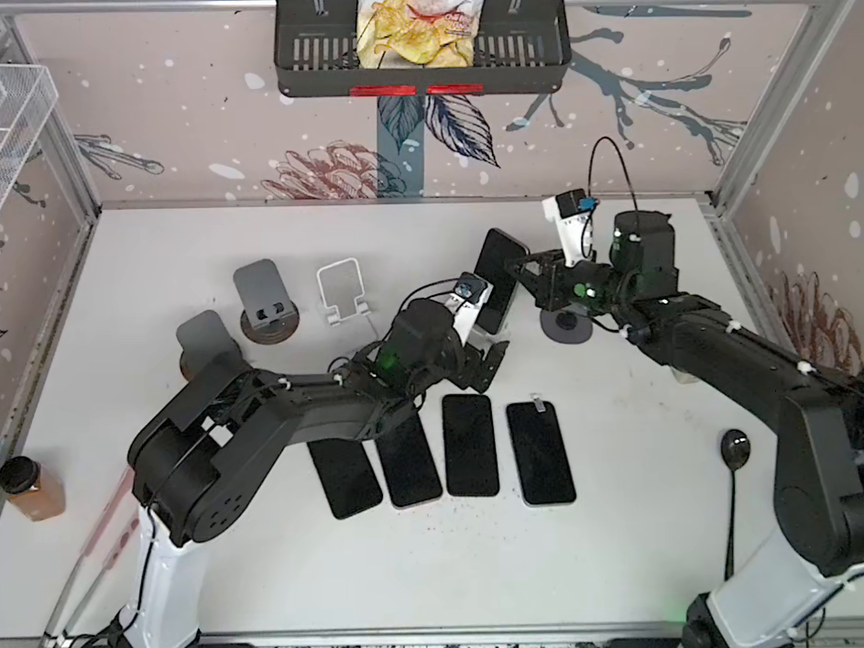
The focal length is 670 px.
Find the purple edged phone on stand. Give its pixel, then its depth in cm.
(410, 475), 90.2 cm
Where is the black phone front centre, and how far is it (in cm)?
(536, 436), 97.6 cm
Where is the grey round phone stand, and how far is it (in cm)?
(570, 331), 105.8 cm
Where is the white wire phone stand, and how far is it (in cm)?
(341, 285), 99.7 cm
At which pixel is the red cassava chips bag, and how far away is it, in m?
(419, 6), 0.880 m
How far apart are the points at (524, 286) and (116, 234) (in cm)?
76.0
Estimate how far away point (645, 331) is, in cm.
69.8
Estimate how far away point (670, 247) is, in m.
0.725
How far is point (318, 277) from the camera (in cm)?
98.1
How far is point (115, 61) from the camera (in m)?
1.063
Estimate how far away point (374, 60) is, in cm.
89.7
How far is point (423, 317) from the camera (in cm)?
75.0
